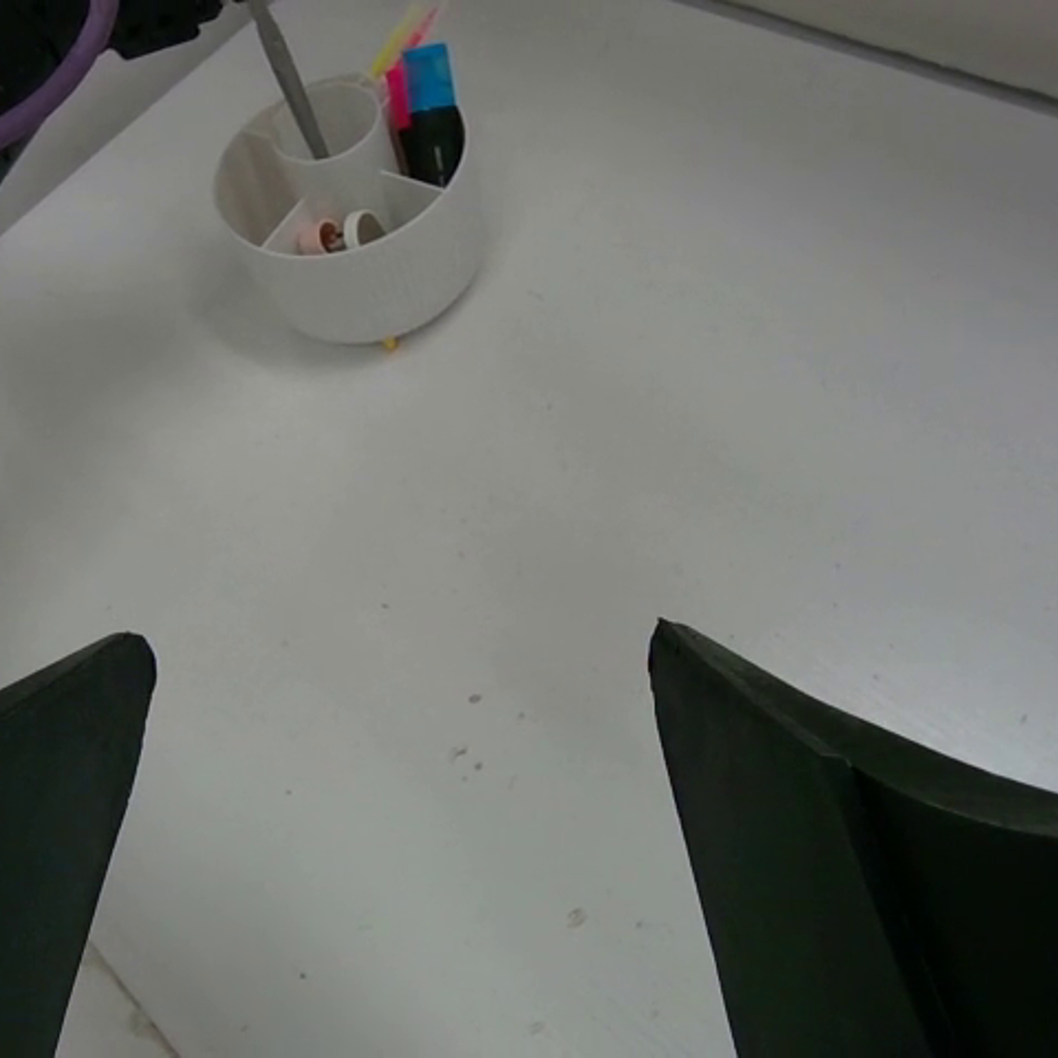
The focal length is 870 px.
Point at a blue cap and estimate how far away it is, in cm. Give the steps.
Pixel: (428, 65)
Edges: (424, 46), (433, 109)
Size in pixels = sqrt((433 - 424)^2 + (109 - 46)^2) = 64 px
True size ≈ 3.3 cm
Depth = focal length * true size / size in pixels = 870 * 3.3 / 64 = 44.9 cm
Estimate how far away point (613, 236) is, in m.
0.54
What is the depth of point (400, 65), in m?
0.48
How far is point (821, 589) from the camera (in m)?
0.41
